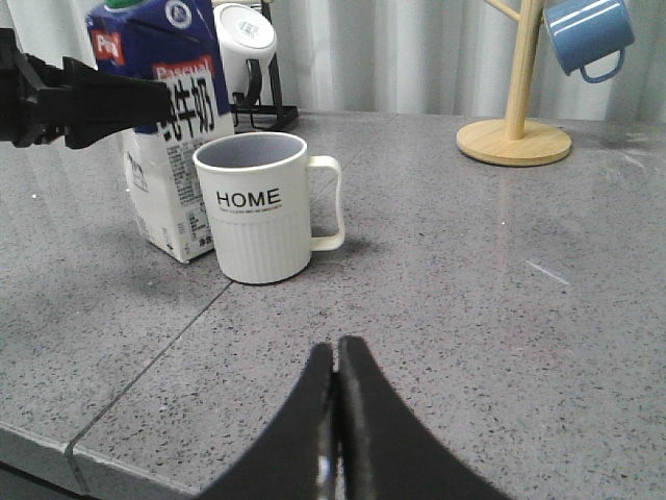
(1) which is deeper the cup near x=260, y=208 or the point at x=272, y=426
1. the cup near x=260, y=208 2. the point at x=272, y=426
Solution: 1. the cup near x=260, y=208
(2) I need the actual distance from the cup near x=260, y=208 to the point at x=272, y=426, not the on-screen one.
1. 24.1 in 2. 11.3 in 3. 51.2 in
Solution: 2. 11.3 in
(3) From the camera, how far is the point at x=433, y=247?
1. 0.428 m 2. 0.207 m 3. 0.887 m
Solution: 1. 0.428 m
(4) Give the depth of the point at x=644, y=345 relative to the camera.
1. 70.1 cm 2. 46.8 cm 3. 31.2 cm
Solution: 3. 31.2 cm
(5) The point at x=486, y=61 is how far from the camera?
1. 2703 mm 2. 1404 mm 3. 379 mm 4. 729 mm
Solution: 4. 729 mm
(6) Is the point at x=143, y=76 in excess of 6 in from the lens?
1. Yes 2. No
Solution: 1. Yes
